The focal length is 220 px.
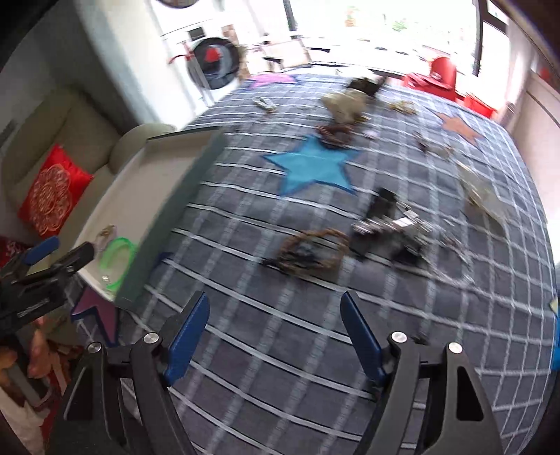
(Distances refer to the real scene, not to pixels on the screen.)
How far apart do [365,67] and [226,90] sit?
1.318 m

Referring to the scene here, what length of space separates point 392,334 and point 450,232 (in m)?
0.182

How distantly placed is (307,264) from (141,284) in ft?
0.610

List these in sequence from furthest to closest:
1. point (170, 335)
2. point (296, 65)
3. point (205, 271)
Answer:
point (296, 65) > point (205, 271) > point (170, 335)

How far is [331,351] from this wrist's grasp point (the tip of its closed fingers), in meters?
0.073

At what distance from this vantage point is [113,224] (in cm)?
28.7

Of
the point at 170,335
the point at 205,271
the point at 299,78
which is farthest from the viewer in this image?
the point at 299,78

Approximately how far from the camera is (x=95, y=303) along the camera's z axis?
0.218m

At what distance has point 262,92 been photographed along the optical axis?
1.415 feet

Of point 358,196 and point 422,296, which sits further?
point 358,196

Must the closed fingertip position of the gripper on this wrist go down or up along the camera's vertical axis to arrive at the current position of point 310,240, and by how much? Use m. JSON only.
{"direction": "up", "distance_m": 0.035}

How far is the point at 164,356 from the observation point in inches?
2.56

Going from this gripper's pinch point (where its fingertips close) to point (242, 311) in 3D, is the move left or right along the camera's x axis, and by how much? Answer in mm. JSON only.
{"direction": "left", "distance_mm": 30}

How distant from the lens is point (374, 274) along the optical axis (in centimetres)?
17.5

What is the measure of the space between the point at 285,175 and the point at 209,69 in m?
1.791

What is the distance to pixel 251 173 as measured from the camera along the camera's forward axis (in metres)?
0.272

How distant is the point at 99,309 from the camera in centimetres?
21.2

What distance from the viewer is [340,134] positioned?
272 millimetres

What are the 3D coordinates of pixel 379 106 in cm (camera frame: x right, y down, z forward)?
(20.1, -25.4, 31.8)

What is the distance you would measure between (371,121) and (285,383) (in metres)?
0.374

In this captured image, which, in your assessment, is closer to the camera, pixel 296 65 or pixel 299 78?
pixel 299 78

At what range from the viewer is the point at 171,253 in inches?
9.11

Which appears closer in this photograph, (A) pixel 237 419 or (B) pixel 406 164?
(A) pixel 237 419

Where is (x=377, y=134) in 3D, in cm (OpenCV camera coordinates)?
(15.7, -16.0, 27.2)

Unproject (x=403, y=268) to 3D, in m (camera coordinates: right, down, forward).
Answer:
(0.119, 0.027, 0.171)

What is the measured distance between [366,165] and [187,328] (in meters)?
0.258

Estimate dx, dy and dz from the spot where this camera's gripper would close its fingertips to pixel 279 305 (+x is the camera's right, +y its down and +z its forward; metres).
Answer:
(0.004, 0.021, 0.050)
